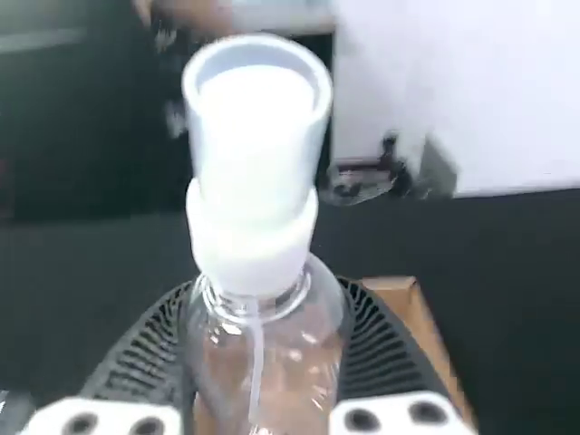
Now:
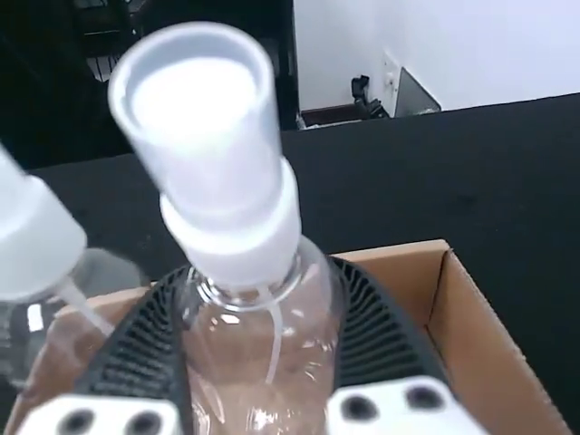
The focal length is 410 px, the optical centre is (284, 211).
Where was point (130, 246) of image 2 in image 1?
hidden
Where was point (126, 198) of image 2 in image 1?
hidden
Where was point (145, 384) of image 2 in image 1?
on the gripper
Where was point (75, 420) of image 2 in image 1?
on the gripper
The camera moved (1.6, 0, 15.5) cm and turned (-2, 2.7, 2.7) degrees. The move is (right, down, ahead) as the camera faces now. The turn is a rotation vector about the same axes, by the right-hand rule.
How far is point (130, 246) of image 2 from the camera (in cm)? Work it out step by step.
In image 1: hidden, so can't triangulate
Depth ≈ 24.7 cm
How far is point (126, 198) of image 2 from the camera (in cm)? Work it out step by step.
In image 1: hidden, so can't triangulate
Depth ≈ 27.9 cm
